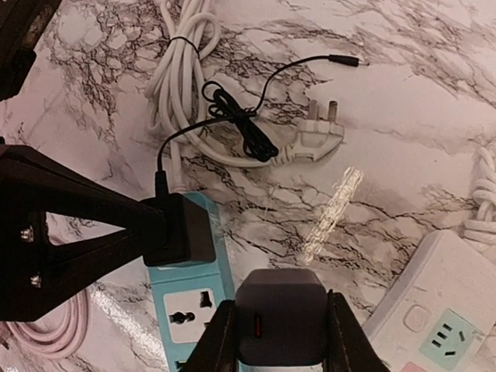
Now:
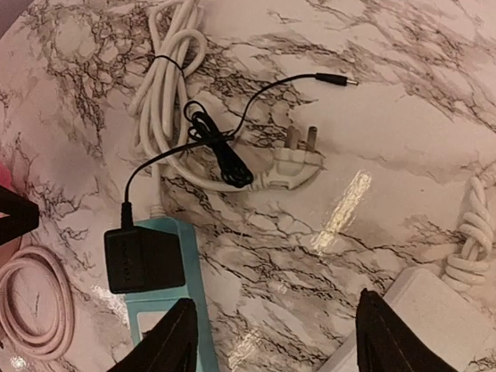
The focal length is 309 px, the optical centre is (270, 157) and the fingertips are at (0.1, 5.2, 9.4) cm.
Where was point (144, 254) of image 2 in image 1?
[184, 222]
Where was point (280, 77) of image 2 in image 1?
[294, 59]
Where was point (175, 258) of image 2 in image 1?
[206, 232]
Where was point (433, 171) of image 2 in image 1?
[443, 144]
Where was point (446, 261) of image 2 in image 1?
[463, 226]
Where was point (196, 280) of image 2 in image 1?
[224, 258]
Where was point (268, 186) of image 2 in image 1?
[292, 158]
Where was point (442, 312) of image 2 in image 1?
[467, 272]
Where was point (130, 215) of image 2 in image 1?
[165, 183]
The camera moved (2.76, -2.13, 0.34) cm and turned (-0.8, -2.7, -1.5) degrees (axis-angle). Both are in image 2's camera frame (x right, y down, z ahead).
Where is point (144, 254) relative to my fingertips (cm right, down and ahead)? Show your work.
Match in image 1: (184, 222)
Lens distortion: too large to triangulate
Depth: about 14.4 cm
Right of the camera: about -6.4 cm
Down from the camera: about 5.0 cm
From the fingertips = (right, down, depth) - fingertips = (-6.4, 5.0, 14.4) - (0.1, 5.2, 9.4) = (-6.5, -0.2, 5.0) cm
Between the fingers? no
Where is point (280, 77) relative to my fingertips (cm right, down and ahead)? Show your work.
Match in image 1: (294, 59)
Lens distortion: small
Corrected for the turn = (294, 59) rotated by (0.8, 2.7, 1.5) degrees = (312, 55)
Shift in x = 312 - 280 = 32 px
Pixels from centre = 312 - 270 = 42 px
Depth = (focal length * move right - pixels from centre * move ahead) / shift = (309 * 2.76 - 42 * 0.34) / 32 = (852.84 - 14.28) / 32 = 838.56 / 32 = 26.2 cm
Right of the camera: about 0.9 cm
Down from the camera: about -7.0 cm
From the fingertips = (right, down, depth) - fingertips = (0.9, -7.0, 26.2) - (0.1, 5.2, 9.4) = (0.8, -12.2, 16.8) cm
Between the fingers? no
